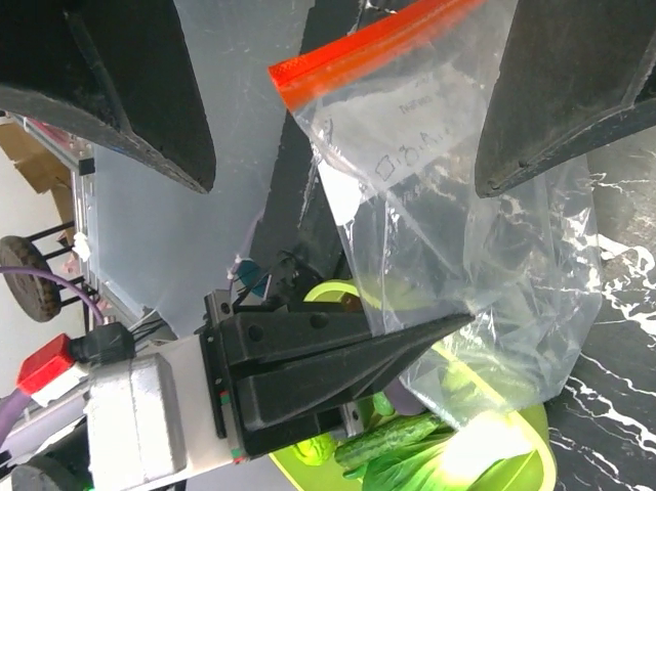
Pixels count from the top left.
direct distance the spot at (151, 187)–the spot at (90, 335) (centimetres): 59.2
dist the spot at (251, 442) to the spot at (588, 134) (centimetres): 17.2
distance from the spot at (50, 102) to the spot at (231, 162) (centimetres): 51.0
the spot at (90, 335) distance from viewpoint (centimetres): 16.1
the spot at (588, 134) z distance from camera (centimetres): 8.7
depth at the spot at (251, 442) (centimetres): 19.1
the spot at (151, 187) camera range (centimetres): 70.6
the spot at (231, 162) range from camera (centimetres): 56.8
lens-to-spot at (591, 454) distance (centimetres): 40.8
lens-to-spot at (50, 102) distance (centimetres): 7.2
